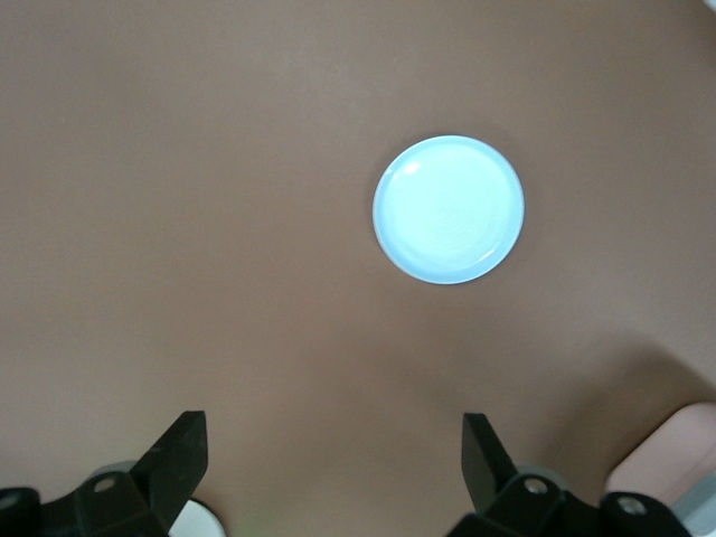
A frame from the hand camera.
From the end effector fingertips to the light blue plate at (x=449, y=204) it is 17.2 inches.
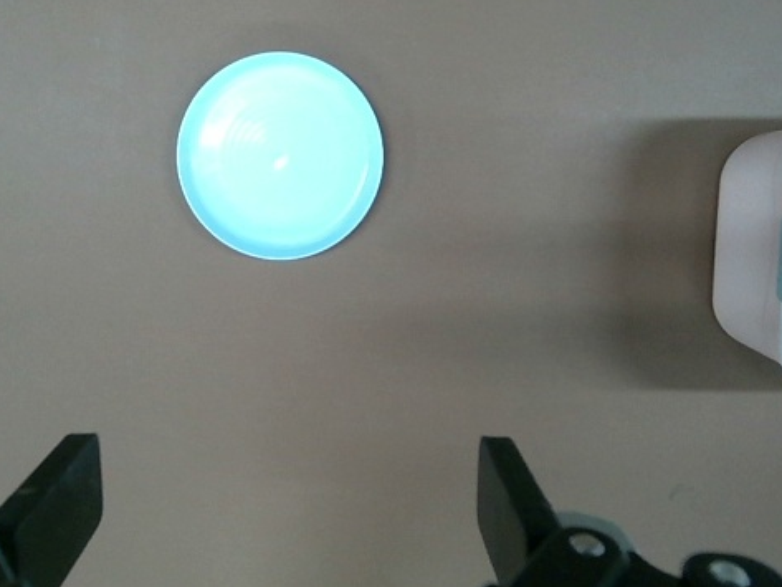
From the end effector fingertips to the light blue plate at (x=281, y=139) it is 17.6 inches.
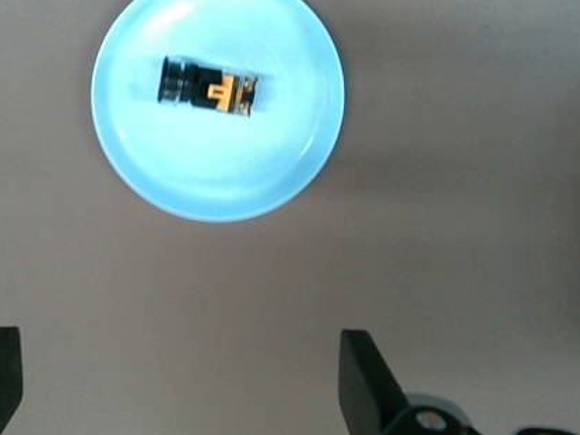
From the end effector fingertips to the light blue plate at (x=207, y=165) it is 10.5 inches.
